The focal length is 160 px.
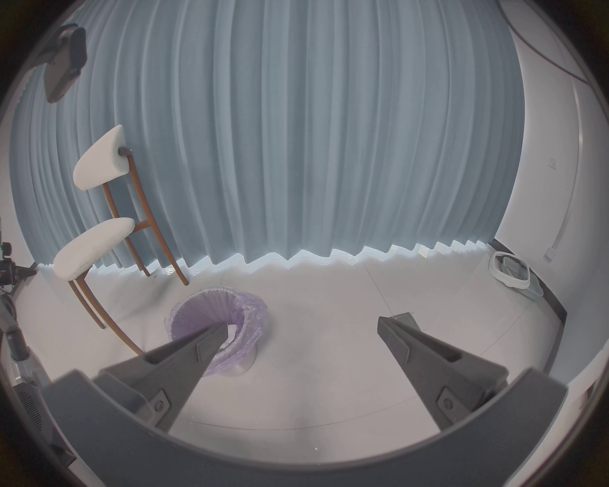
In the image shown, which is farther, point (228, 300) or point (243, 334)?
point (228, 300)

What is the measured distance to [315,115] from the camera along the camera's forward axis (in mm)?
582

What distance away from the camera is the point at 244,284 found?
797 mm

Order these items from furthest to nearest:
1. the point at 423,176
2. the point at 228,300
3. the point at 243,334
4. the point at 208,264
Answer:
the point at 208,264
the point at 423,176
the point at 228,300
the point at 243,334

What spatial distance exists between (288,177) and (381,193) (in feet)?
1.587

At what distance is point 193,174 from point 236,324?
62.5cm

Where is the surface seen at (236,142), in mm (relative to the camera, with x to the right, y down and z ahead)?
(-271, -406, 563)

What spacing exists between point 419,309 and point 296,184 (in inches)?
32.47

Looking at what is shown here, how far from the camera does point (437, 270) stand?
0.857 metres

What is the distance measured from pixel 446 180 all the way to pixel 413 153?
0.308 m

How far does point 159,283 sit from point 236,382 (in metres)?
0.738

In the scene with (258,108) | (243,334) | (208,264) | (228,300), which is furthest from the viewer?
(208,264)

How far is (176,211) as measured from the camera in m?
0.685

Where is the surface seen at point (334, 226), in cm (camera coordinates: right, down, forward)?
(15.6, -9.0, 84.2)

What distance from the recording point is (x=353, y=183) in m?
0.749

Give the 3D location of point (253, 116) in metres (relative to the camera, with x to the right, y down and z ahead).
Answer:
(-0.209, -0.526, 0.560)

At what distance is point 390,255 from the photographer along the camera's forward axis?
39.42 inches

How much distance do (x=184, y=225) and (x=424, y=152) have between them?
129.7 cm

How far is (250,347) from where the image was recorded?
0.369 m

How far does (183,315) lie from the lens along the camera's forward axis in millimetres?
393

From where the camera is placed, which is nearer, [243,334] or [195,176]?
[243,334]

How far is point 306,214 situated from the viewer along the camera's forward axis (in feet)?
2.818

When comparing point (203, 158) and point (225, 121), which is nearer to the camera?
point (225, 121)
